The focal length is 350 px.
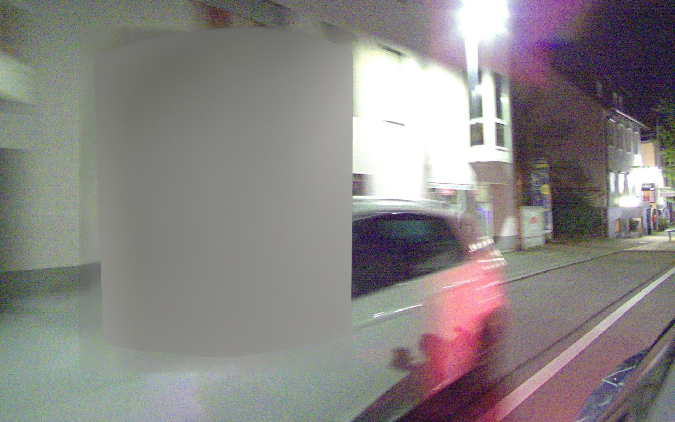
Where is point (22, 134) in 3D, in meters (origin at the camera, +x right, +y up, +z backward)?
(-4.13, 0.92, -4.64)

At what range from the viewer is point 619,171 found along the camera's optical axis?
2125cm

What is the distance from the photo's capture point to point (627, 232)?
21315mm

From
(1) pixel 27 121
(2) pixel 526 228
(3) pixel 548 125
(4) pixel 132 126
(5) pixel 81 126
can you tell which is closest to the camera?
(1) pixel 27 121

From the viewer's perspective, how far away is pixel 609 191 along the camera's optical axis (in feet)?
64.5

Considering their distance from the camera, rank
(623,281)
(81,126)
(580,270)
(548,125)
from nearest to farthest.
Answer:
(81,126) < (623,281) < (580,270) < (548,125)

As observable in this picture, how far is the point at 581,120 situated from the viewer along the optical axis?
68.1 feet

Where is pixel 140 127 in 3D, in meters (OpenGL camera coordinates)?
(-3.03, 1.20, -5.49)

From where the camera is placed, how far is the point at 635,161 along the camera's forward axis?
23.5m

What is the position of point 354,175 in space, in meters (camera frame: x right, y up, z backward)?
(0.53, 0.72, -8.36)

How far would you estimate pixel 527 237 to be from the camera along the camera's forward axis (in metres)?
13.7

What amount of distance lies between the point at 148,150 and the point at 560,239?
18.3m

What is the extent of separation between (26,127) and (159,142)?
1.61m

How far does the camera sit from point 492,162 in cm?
1199

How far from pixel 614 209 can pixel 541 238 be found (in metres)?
9.28

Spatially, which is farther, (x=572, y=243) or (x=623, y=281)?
(x=572, y=243)

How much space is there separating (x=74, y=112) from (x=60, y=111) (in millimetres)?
153

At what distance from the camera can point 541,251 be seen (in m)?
12.4

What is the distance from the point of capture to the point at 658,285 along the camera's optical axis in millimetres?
7106

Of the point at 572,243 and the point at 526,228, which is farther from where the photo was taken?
the point at 572,243

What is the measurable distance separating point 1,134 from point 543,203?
1904 cm

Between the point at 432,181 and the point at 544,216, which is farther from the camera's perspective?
the point at 544,216

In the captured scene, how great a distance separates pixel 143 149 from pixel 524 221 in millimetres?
13354
